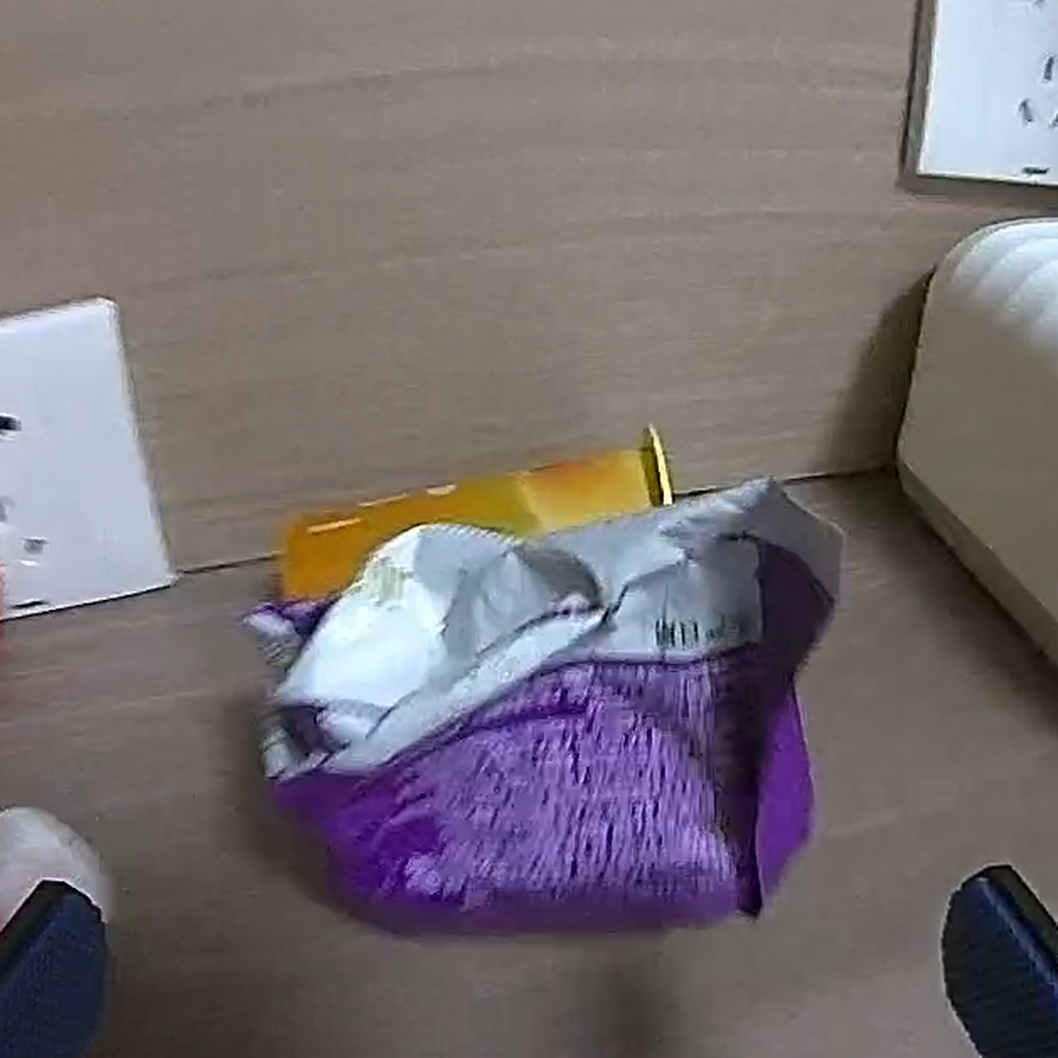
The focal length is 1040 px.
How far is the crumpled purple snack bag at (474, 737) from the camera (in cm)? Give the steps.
Actual size ≈ 8.3 cm
Opposite edges: (262, 767), (798, 693)
Size in pixels = √((798 - 262)² + (767 - 693)²) = 541 px
Distance from the camera = focal length × actual size / size in pixels = 1040 × 8.3 / 541 = 16.0 cm
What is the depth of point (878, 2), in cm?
22.5
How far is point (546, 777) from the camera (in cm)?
15.9
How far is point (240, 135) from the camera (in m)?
0.21
